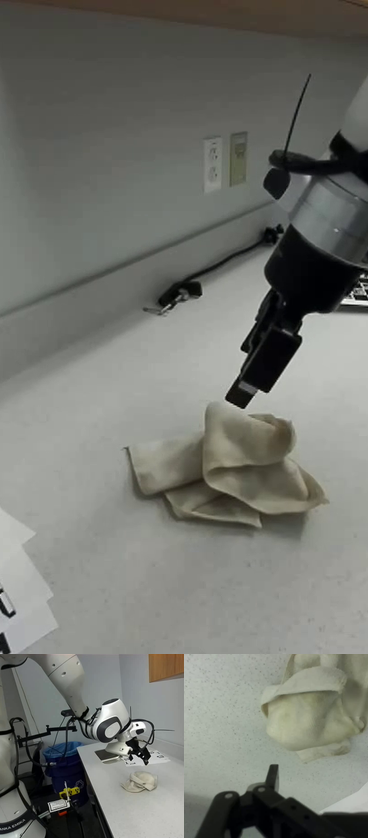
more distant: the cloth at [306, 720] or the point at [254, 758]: The point at [254, 758].
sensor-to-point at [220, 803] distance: 4.1 inches.
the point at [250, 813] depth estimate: 4.6 inches.
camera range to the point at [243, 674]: 9.8 inches.
